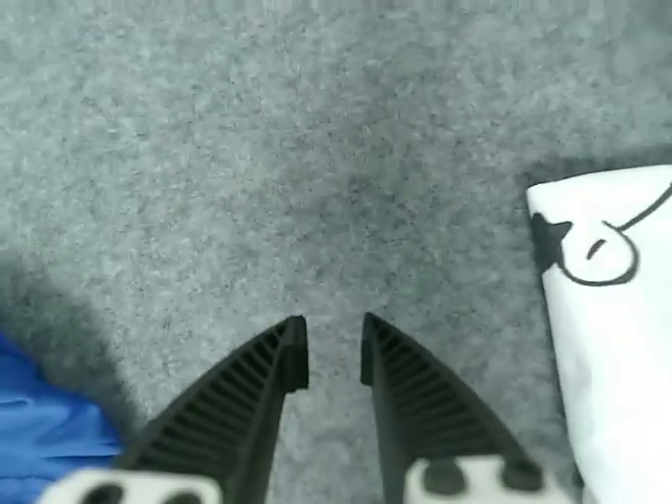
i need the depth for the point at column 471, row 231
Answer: It's about 7.9 inches away.
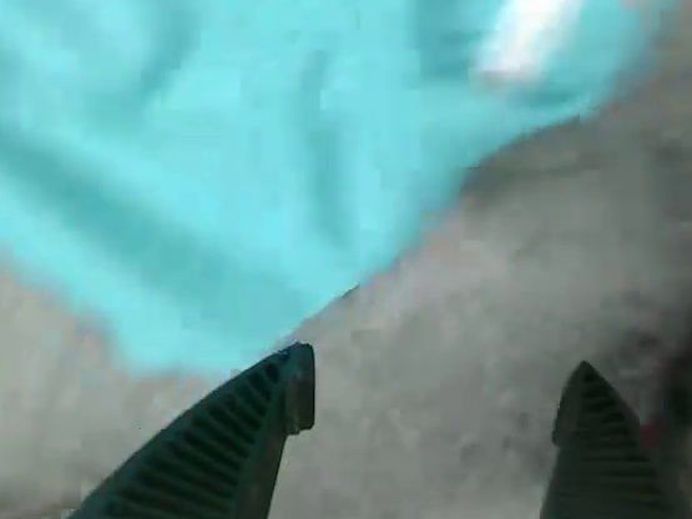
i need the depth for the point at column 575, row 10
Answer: It's about 5.9 inches away.
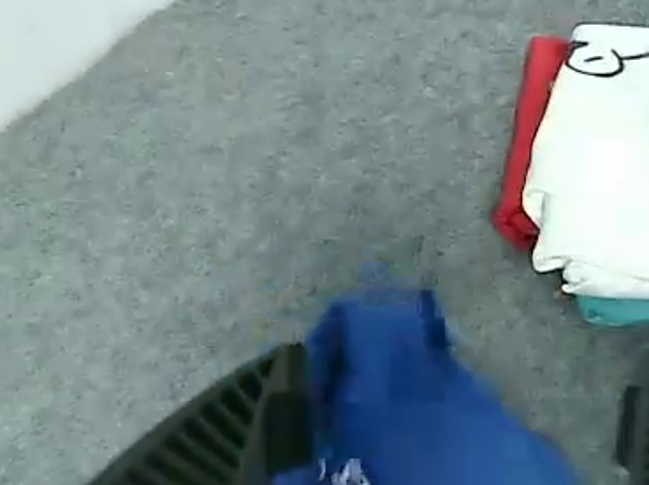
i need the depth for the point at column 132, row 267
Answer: It's about 17.2 inches away.
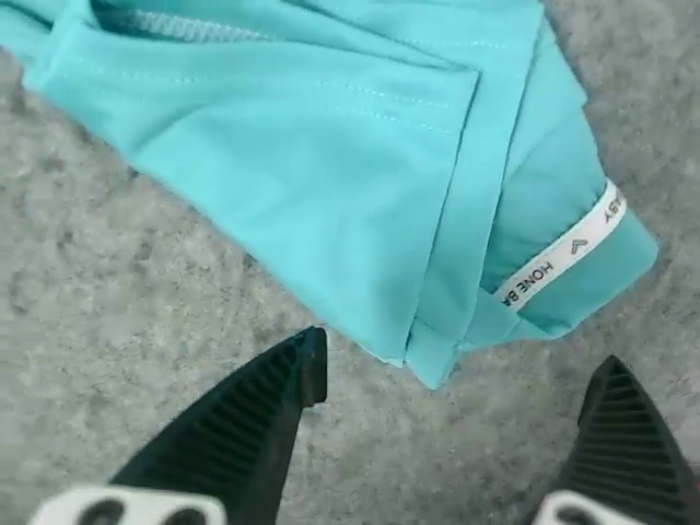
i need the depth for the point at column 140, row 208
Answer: It's about 6.8 inches away.
